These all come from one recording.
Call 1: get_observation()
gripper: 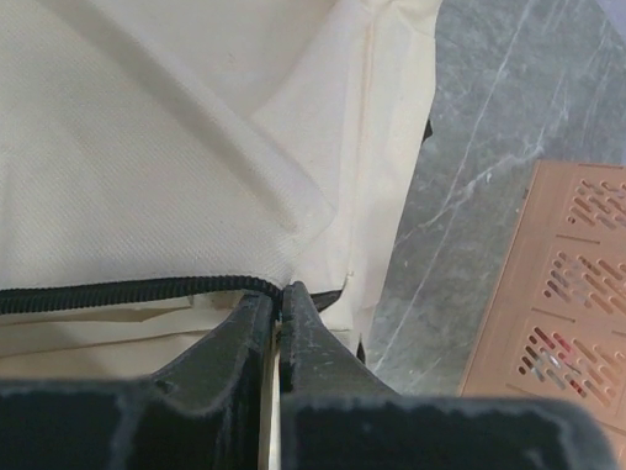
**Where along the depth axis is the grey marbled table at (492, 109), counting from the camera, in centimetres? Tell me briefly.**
51.2 centimeters or so.

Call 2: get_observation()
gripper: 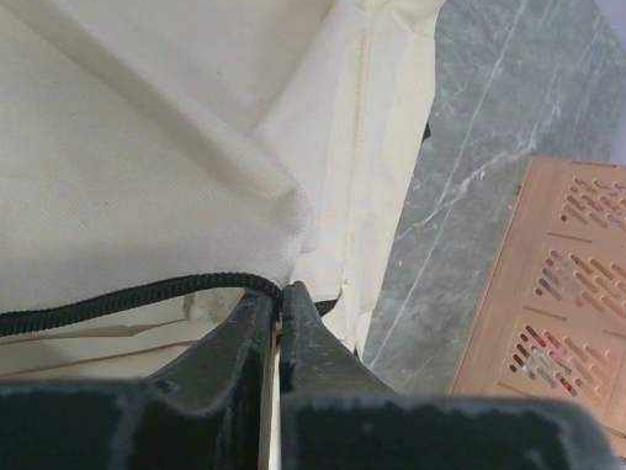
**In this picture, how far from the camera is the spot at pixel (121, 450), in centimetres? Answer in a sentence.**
The spot at pixel (121, 450) sits about 3.2 centimeters away.

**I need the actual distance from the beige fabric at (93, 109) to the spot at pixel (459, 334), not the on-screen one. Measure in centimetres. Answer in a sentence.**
My estimate is 45.1 centimeters.

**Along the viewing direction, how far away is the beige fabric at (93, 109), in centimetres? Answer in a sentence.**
The camera is 20.5 centimeters from the beige fabric at (93, 109).

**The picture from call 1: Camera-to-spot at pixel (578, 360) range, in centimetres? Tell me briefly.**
About 50.1 centimeters from the camera.

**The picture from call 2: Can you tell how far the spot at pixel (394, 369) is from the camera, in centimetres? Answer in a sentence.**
The spot at pixel (394, 369) sits about 48.6 centimeters away.

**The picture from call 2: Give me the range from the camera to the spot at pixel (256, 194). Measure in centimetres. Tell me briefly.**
Roughly 24.2 centimeters from the viewpoint.

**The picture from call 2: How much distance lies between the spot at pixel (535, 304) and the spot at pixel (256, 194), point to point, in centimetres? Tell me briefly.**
Around 39.3 centimeters, point to point.

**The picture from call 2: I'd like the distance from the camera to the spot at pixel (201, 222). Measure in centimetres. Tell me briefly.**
Looks like 23.3 centimeters.

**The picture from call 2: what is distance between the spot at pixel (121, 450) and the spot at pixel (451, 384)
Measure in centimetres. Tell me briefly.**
Just about 57.4 centimeters.

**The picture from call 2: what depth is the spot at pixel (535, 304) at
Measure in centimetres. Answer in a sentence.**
The spot at pixel (535, 304) sits about 53.4 centimeters away.

